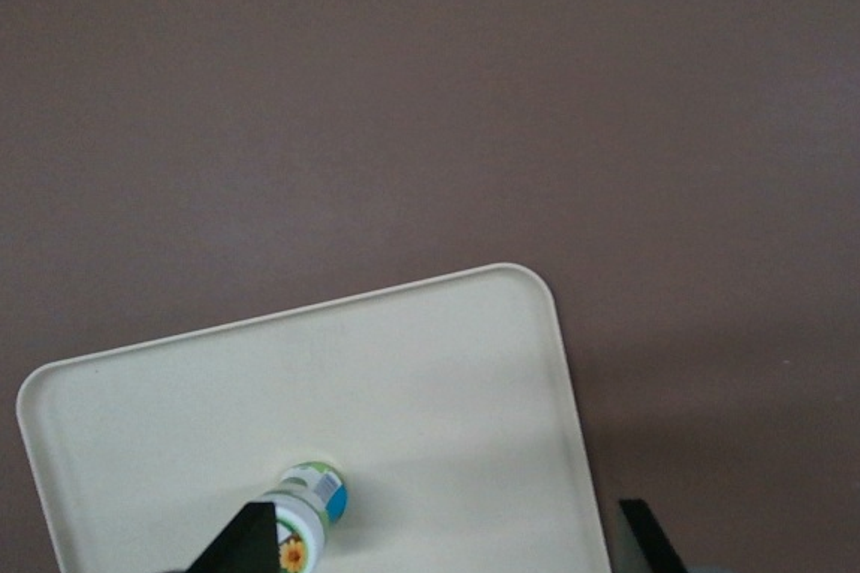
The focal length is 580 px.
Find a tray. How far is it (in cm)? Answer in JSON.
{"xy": [434, 395], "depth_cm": 40.6}
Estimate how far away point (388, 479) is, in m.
0.409
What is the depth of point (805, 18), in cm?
38.9
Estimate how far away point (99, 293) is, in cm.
40.3
